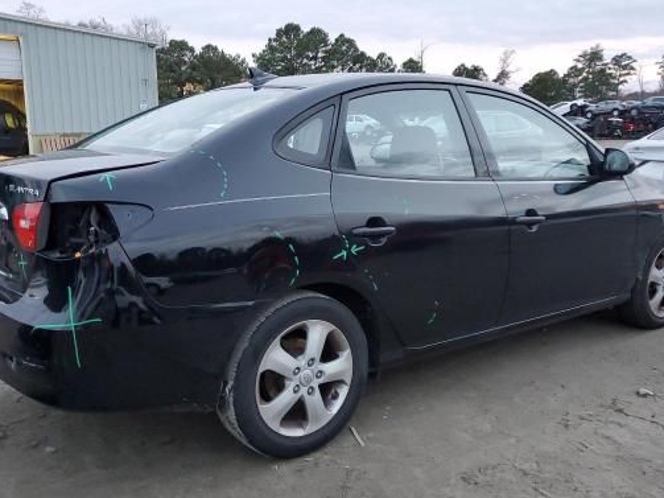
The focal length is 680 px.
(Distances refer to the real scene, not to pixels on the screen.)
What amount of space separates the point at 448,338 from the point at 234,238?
4.25ft

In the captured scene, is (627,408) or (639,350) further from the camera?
(639,350)

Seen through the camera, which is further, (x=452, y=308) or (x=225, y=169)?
(x=452, y=308)

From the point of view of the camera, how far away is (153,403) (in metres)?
2.48

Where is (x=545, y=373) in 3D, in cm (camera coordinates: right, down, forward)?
(119, 69, 376)

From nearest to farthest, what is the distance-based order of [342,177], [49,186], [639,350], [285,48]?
[49,186]
[342,177]
[639,350]
[285,48]

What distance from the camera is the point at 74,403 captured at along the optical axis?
2.37 metres

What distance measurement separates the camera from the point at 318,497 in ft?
8.29

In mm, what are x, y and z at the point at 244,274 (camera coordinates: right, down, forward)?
(-321, 93, 2512)

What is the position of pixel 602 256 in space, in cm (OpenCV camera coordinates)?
(157, 5, 394)

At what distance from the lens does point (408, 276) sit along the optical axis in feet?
9.84

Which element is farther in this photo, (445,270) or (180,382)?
(445,270)

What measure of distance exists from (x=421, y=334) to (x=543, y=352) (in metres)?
1.30

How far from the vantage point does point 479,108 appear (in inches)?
136

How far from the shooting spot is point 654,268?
14.3 ft

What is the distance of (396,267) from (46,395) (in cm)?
147

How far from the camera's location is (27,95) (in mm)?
17585

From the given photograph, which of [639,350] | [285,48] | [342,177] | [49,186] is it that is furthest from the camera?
[285,48]

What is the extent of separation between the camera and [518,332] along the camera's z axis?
11.9ft

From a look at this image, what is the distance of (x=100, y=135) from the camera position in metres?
3.39

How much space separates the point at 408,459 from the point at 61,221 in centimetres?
165

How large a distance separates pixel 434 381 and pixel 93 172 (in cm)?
210

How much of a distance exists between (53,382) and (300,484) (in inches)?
39.0
